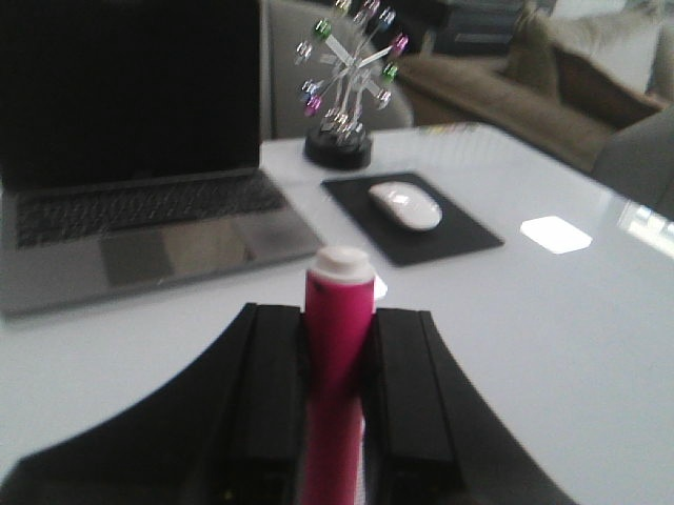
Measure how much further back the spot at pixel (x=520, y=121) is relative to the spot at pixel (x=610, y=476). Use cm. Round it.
110 cm

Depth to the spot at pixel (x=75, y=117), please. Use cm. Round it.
59 cm

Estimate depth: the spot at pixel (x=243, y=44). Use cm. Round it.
64 cm

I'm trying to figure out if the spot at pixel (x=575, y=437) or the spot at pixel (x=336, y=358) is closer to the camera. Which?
the spot at pixel (x=336, y=358)

